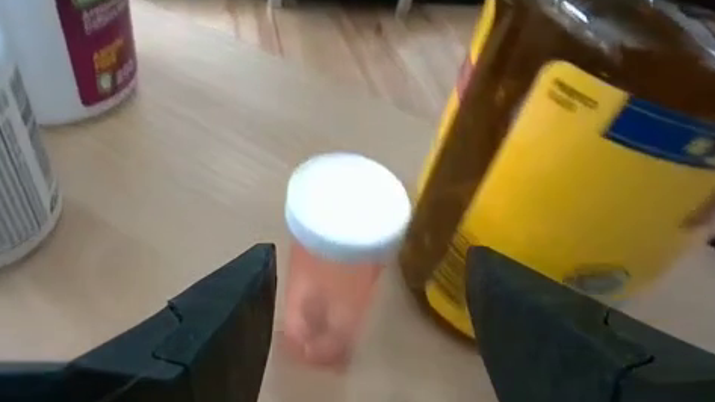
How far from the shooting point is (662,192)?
10.3 cm

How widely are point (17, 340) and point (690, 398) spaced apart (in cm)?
15.2

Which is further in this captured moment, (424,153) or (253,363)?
(424,153)

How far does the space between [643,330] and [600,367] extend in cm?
1.2

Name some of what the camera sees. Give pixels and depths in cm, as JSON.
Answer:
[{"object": "white cap", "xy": [348, 201], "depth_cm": 11.0}]

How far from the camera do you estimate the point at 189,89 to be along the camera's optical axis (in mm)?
219

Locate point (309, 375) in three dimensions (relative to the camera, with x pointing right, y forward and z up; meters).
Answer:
(-0.014, 0.144, -0.051)

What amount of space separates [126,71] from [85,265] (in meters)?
0.085

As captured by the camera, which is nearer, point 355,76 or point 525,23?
point 525,23

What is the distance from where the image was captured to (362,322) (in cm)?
13.9

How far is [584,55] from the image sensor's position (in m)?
0.093

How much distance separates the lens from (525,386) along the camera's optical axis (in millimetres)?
83

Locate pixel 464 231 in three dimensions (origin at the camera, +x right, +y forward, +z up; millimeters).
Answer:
(29, 136, -8)

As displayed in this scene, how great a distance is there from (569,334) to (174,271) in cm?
12.5

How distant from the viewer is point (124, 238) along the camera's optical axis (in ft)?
0.530

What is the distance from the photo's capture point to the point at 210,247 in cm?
16.6

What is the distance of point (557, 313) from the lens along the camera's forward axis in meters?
0.074

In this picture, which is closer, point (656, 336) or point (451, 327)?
point (656, 336)
